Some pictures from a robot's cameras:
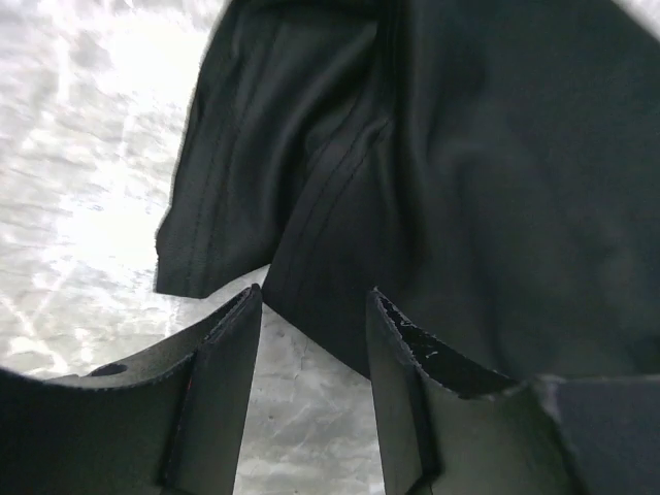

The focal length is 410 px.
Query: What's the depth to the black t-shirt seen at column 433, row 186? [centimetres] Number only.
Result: 17
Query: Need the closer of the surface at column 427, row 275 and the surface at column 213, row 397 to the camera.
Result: surface at column 213, row 397
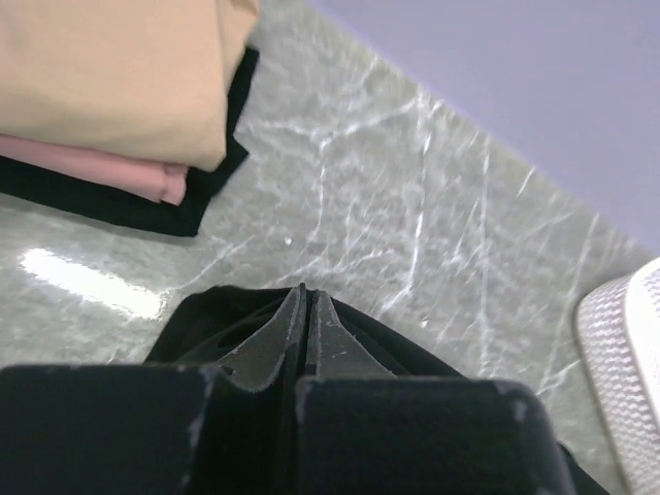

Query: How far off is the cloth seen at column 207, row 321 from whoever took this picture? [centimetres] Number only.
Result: 33
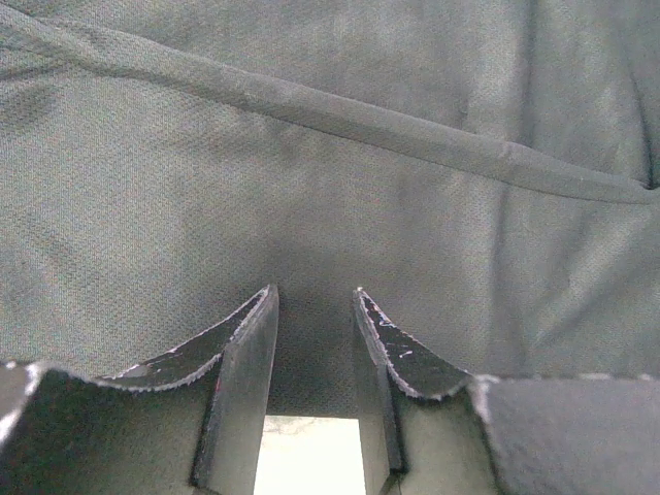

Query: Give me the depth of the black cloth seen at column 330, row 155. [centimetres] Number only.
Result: 16
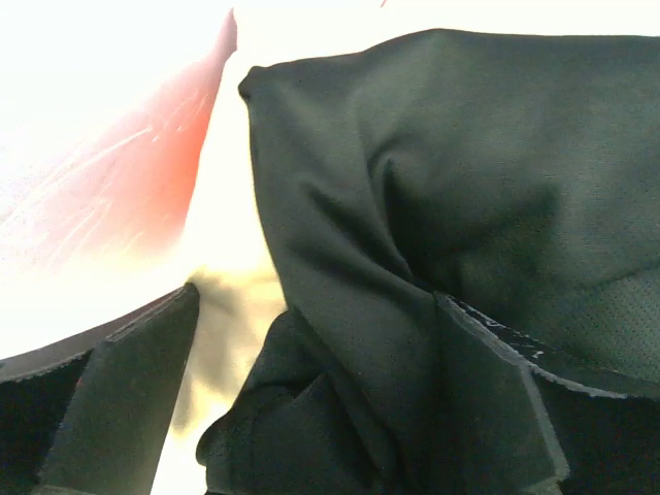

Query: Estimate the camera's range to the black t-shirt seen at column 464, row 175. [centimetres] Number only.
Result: 13
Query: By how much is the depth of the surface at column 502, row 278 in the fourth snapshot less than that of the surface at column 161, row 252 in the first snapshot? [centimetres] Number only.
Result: 4
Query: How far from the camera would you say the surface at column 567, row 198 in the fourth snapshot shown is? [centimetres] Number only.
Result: 12
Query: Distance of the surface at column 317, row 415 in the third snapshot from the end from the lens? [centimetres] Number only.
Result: 3
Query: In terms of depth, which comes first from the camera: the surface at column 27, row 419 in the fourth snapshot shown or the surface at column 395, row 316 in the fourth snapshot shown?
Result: surface at column 27, row 419 in the fourth snapshot shown
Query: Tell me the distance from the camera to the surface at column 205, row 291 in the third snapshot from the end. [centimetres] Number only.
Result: 35
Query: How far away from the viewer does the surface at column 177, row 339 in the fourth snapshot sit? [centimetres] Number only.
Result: 13
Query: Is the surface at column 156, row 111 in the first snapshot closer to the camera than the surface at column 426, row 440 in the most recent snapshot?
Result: no
